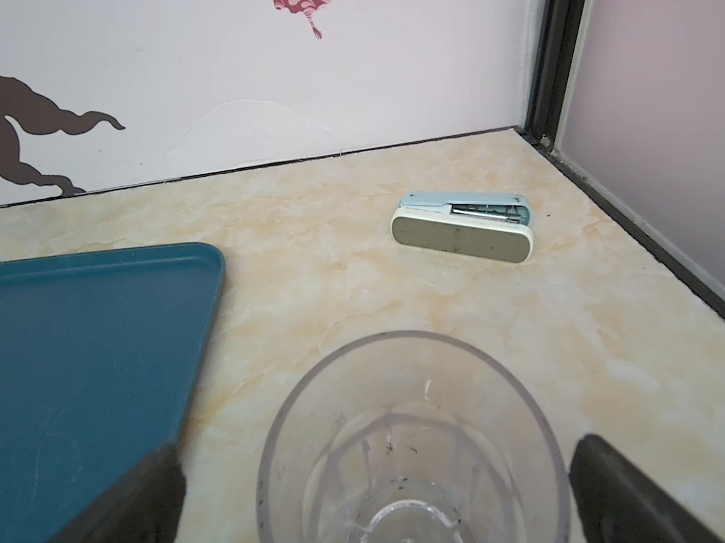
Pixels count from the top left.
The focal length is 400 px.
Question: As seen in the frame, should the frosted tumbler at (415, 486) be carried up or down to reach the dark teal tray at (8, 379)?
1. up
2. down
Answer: 1.

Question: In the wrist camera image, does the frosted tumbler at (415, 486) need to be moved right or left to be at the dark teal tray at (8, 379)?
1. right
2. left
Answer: 2.

